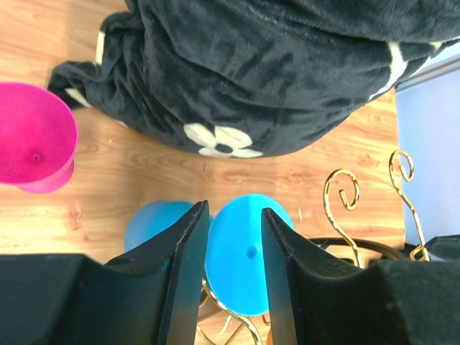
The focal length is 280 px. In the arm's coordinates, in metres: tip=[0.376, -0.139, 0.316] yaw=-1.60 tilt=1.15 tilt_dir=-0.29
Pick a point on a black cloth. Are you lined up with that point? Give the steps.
Black cloth: pixel (235, 78)
Where the gripper would land if it went straight down: (213, 212)
Offset right in the picture ≈ 0.044 m
Offset up in the picture ≈ 0.131 m
Picture right, in the arm's axes = (cos(yaw), sin(yaw)) = (cos(-1.60), sin(-1.60)) = (-0.029, -1.000)
Picture up, in the arm's axes = (-sin(yaw), cos(yaw)) = (1.000, -0.029)
Move = offset right * picture right + offset up * picture up = 0.044 * (-0.029, -1.000) + 0.131 * (1.000, -0.029) = (0.130, -0.048) m
New position = tip + move = (0.376, -0.139) + (0.130, -0.048) = (0.506, -0.187) m
Distance to move = sqrt(0.130^2 + (-0.048)^2) = 0.139 m
Lined up (within 0.02 m)? 0.139 >= 0.02, so no
